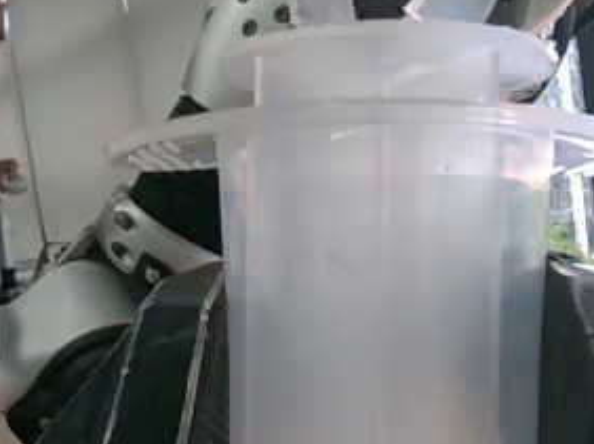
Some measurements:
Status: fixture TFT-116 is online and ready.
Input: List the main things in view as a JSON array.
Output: ["translucent plastic cylinder with a wide rim", "black and silver robot parts", "white wall or panel"]
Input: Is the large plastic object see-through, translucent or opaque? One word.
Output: Translucent
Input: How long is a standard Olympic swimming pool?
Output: An Olympic swimming pool is 50 metres long.
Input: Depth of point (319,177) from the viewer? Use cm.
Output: ~8 cm
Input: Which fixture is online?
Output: TFT-116
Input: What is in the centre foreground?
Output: A cloudy plastic cylinder with a flange
